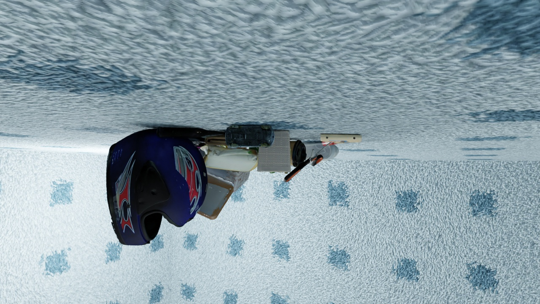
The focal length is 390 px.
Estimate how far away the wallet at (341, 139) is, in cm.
112.1
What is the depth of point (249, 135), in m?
0.915
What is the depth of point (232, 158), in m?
1.081
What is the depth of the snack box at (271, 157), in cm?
123.1
